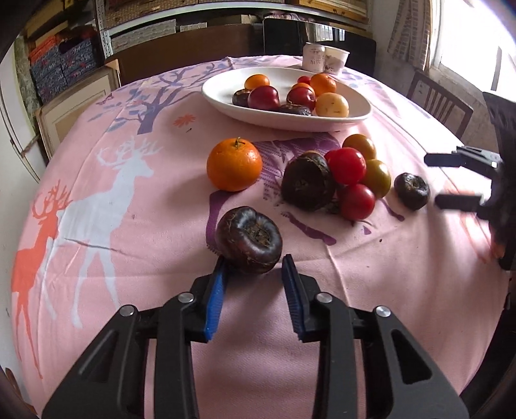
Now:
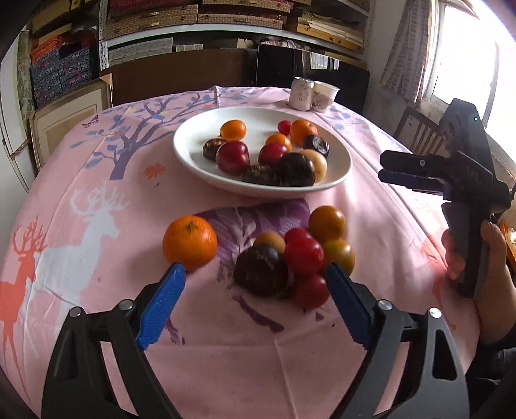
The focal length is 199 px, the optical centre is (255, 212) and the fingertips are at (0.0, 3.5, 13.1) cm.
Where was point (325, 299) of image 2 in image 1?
[372, 210]
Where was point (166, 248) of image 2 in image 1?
[211, 169]
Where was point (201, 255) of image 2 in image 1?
[248, 170]
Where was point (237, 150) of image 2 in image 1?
[268, 92]
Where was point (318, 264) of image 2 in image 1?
[362, 173]
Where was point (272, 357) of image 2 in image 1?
[330, 270]
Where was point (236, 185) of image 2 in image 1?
[273, 114]
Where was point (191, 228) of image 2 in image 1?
[237, 144]
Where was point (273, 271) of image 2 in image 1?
[324, 174]
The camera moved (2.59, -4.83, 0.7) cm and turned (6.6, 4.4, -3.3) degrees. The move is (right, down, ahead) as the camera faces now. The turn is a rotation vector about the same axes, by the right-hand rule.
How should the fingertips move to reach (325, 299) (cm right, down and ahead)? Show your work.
Match in image 1: (372, 210)
Lens distortion: too large to triangulate
Depth by eye: about 13.3 cm
Right of the camera: about 5.3 cm
Down from the camera: about 6.6 cm
Offset = (right, down, depth) - fingertips = (5.3, 6.6, 13.3) - (0.0, 3.5, 13.1) = (5.3, 3.1, 0.2) cm
Between the fingers? no
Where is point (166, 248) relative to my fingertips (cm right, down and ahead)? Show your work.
Match in image 1: (211, 169)
Lens distortion: too large to triangulate
Depth by eye: about 14.1 cm
Right of the camera: about -6.9 cm
Down from the camera: about 2.8 cm
Offset = (right, down, depth) - fingertips = (-6.9, 2.8, 14.1) - (0.0, 3.5, 13.1) = (-6.9, -0.7, 1.0) cm
Between the fingers? no
